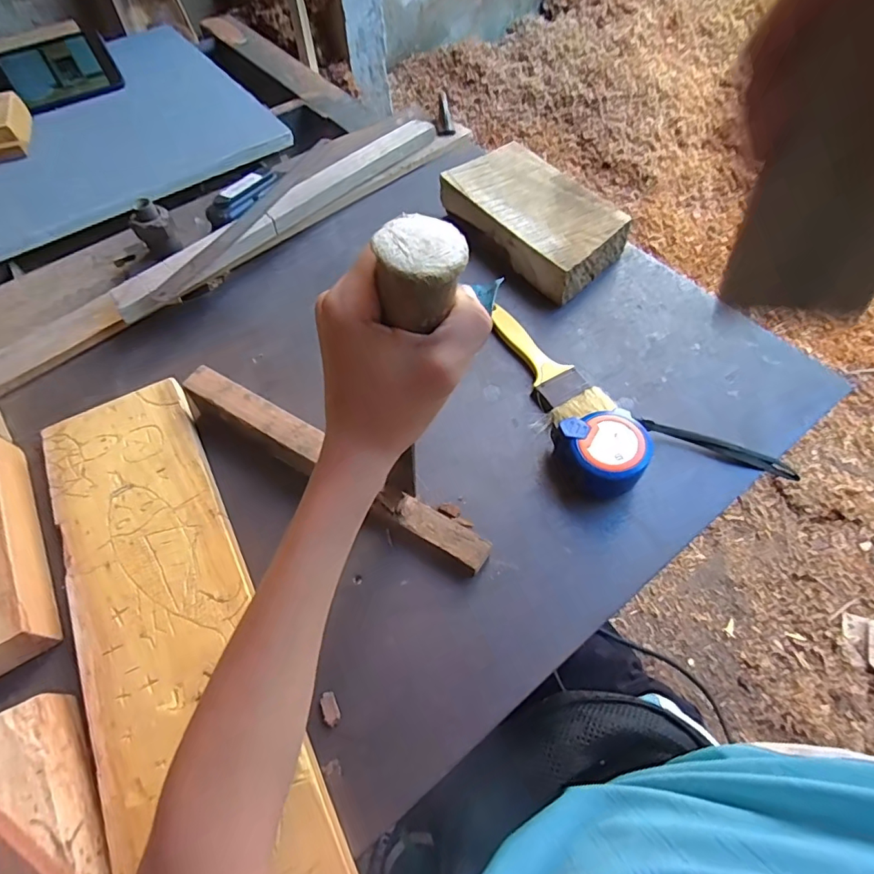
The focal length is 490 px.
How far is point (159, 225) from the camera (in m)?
0.50
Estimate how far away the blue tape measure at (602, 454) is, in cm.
38.9
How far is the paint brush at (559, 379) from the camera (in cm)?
45.6
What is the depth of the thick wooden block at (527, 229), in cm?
53.7
